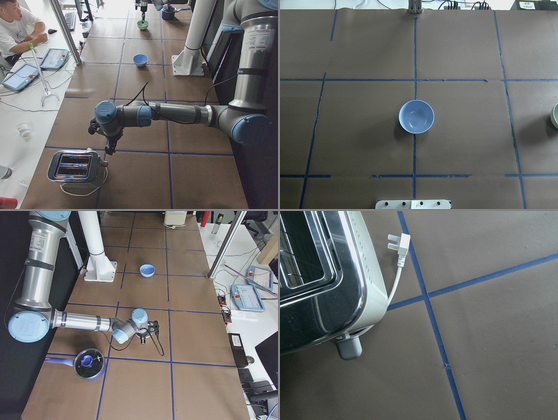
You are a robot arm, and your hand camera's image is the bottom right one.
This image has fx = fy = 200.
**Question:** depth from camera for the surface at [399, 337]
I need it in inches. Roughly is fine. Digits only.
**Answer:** 15

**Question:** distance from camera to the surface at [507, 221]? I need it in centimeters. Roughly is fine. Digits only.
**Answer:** 37

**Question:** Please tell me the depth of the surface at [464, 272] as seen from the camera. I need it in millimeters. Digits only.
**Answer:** 369

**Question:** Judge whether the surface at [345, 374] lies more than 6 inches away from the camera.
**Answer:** yes

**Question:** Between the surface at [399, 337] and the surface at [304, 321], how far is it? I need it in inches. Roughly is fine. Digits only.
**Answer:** 8

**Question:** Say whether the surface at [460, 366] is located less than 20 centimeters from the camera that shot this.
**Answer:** no

